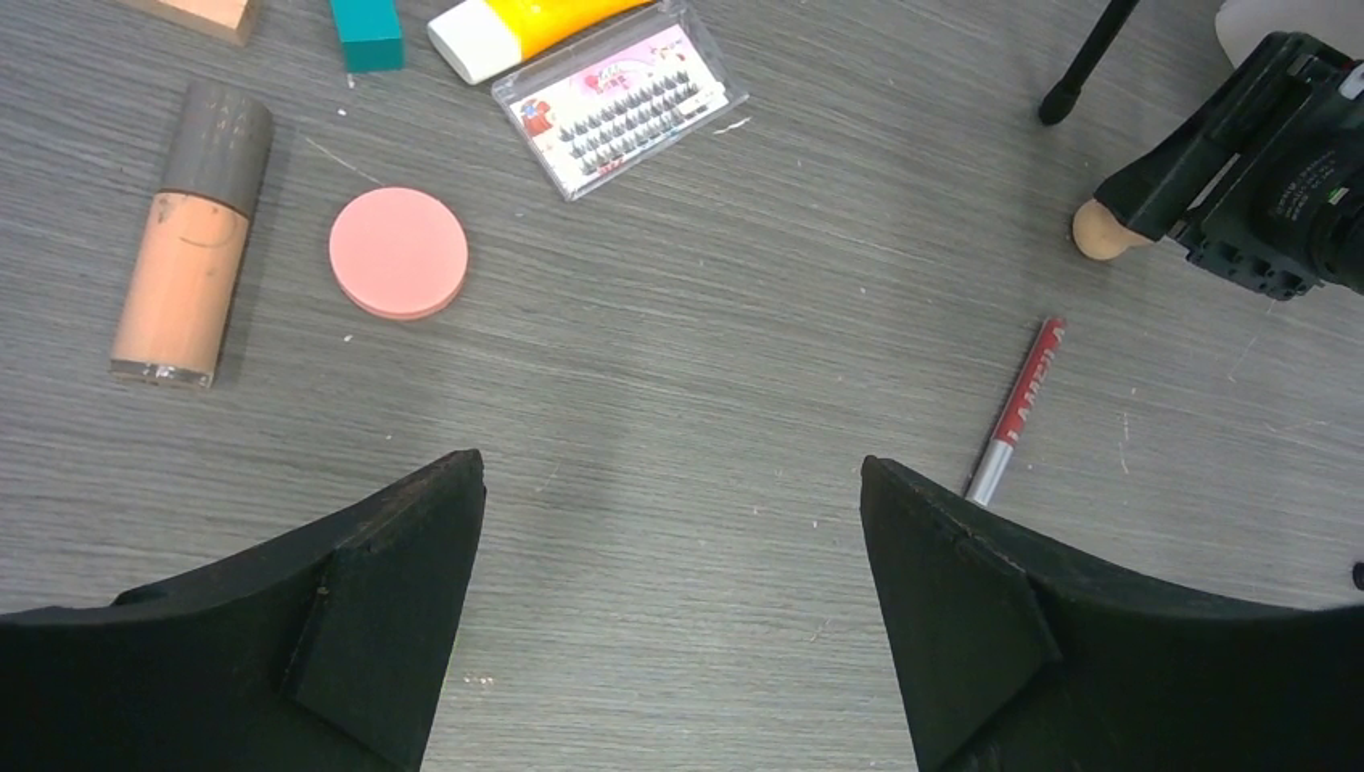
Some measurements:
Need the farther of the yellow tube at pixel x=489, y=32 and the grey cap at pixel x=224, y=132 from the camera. the yellow tube
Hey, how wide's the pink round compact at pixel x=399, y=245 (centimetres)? about 5.4 cm
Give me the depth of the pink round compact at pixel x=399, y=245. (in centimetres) about 29.0 cm
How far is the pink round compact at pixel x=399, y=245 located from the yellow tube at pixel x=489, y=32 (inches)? about 4.2 in
